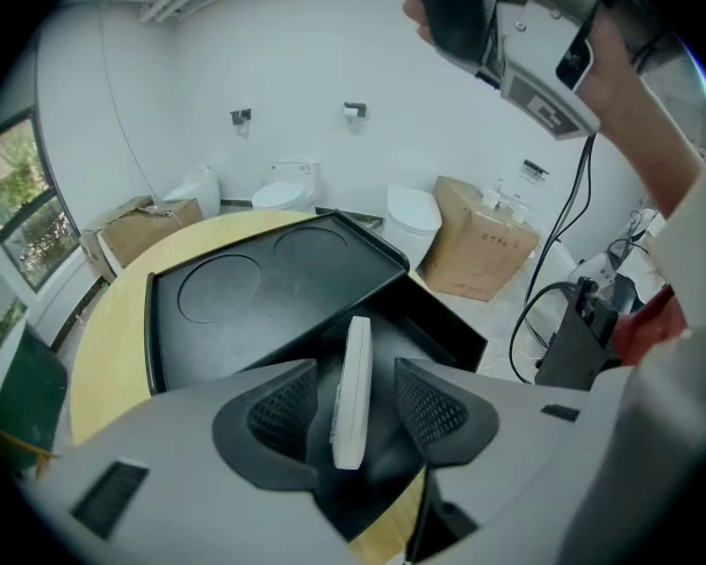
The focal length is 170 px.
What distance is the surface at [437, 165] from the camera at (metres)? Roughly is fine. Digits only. 1.5
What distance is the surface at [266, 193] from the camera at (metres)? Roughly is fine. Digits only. 1.3
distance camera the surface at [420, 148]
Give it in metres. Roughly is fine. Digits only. 1.4
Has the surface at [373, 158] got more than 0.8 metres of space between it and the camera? yes
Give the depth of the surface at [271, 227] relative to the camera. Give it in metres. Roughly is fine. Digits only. 0.4
